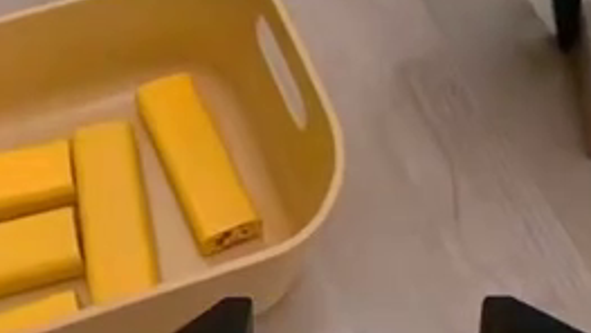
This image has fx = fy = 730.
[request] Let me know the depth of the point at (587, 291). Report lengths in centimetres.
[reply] 26.6 cm from the camera.
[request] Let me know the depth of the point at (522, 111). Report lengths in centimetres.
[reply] 30.8 cm from the camera.
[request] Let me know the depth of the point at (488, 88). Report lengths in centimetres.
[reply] 31.4 cm from the camera.
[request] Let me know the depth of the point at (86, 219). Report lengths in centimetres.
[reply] 26.2 cm from the camera.
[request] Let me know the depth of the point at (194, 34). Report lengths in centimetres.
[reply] 29.2 cm from the camera.
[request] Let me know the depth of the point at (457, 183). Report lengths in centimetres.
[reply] 29.0 cm from the camera.
